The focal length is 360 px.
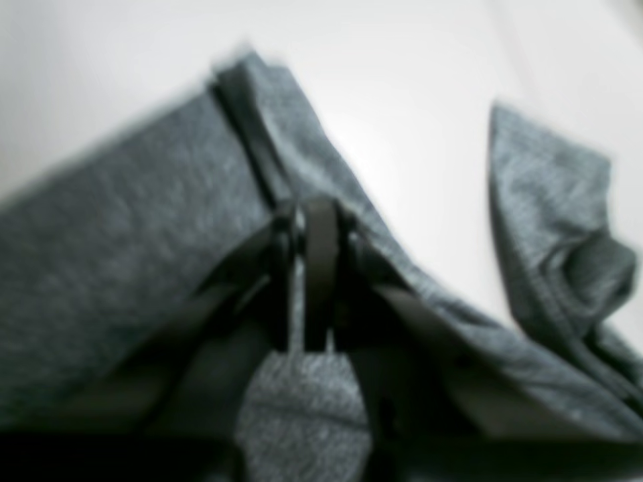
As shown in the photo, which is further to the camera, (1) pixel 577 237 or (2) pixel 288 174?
(1) pixel 577 237

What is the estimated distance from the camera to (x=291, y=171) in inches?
7.10

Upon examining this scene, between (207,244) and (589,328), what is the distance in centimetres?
24.3

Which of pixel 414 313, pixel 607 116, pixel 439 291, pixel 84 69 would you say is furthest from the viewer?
pixel 607 116

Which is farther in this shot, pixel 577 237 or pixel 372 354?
pixel 577 237

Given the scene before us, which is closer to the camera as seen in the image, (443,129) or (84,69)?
(84,69)

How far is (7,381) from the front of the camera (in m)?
0.122

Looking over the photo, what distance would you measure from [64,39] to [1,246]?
9.6cm

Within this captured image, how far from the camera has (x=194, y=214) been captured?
6.29 inches

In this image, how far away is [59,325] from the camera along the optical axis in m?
0.131

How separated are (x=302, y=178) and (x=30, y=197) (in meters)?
0.115

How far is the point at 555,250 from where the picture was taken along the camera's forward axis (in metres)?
0.246

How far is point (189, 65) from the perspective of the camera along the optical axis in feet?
0.580

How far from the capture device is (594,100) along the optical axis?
299mm

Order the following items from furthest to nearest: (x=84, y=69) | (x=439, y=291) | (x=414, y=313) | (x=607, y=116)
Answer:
(x=607, y=116) > (x=439, y=291) > (x=84, y=69) > (x=414, y=313)

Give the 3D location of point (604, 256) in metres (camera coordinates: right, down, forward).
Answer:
(0.195, 0.011, 0.258)

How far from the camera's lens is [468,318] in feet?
0.680

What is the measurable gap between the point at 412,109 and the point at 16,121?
200 millimetres

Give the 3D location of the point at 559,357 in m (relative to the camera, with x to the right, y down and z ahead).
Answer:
(0.146, 0.072, 0.228)

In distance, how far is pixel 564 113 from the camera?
28.1 centimetres

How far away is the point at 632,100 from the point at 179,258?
0.389 metres

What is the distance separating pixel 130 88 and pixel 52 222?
7.0 centimetres

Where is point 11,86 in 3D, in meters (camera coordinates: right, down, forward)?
(-0.129, -0.064, 0.145)
